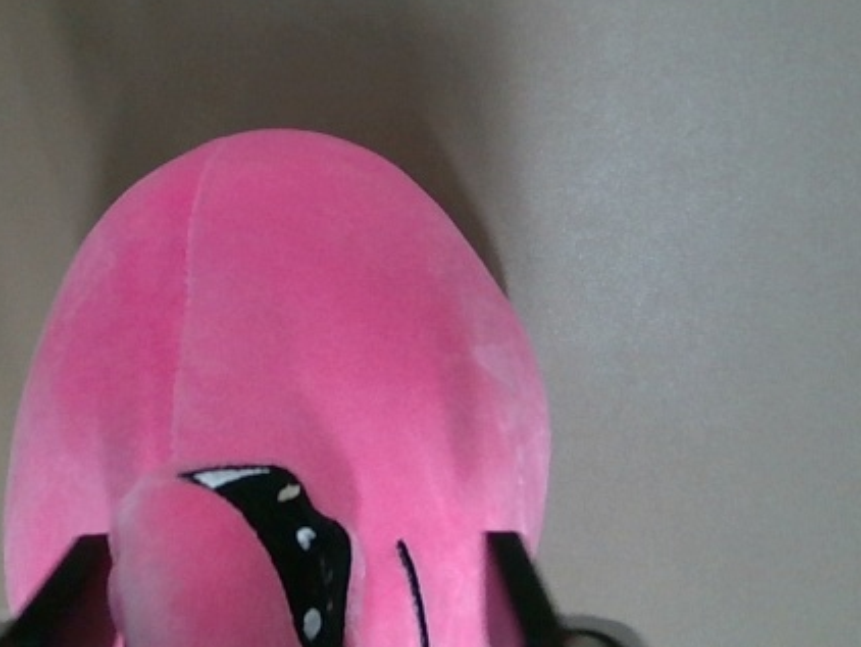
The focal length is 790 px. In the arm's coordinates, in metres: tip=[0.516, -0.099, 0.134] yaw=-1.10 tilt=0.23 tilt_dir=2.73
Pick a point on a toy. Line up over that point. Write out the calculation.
Toy: at (276, 452)
Spot straight below the gripper: (383, 342)
Error right in the image ≈ -0.003 m
Error up in the image ≈ 0.027 m (measured in the arm's xy plane; from this camera angle, the point appears below the landing spot)
Image right, in the arm's axes = (cos(yaw), sin(yaw)) = (cos(-1.10), sin(-1.10)) = (0.454, -0.891)
Image up, in the arm's axes = (-sin(yaw), cos(yaw)) = (0.891, 0.454)
Move = error right * image right + error up * image up = -0.003 * (0.454, -0.891) + 0.027 * (0.891, 0.454) = (0.023, 0.015) m
Target = tip + move = (0.516, -0.099) + (0.023, 0.015) = (0.539, -0.084) m
Length of the move = sqrt(0.023^2 + 0.015^2) = 0.027 m
Lined up before moving (within 0.02 m)? 0.027 >= 0.02, so no
